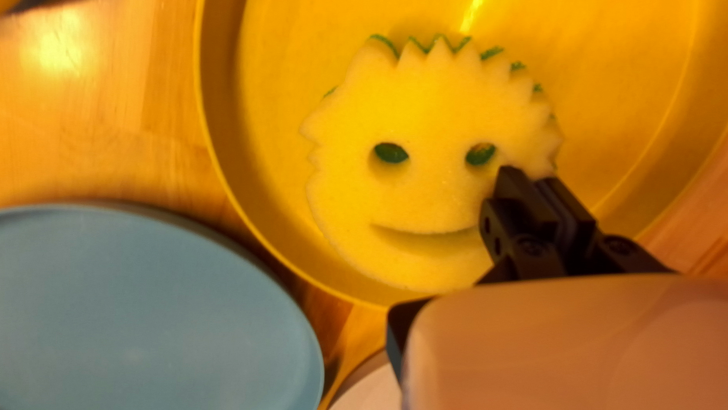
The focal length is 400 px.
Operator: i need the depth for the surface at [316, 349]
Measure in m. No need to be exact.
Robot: 0.25 m
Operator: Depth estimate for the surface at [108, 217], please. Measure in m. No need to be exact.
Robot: 0.22 m
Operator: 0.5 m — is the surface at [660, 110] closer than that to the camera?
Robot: Yes
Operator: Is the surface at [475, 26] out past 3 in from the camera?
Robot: Yes
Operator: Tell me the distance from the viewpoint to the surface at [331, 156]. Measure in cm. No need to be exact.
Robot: 15 cm
